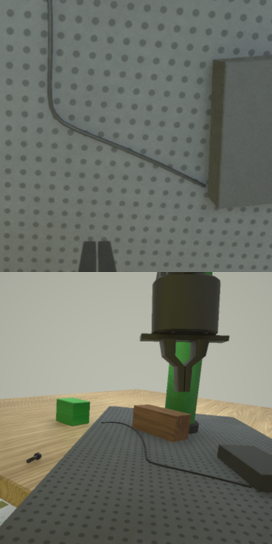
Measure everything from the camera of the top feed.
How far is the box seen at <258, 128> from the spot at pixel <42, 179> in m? 0.162 metres
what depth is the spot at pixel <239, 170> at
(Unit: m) 0.265 metres
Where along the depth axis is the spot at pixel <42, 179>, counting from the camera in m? 0.262 metres
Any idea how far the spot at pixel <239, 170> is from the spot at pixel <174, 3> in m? 0.127 metres
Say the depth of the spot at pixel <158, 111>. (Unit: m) 0.264 metres
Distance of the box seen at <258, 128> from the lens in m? 0.258 metres
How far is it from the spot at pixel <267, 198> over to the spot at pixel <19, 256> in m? 0.202 metres
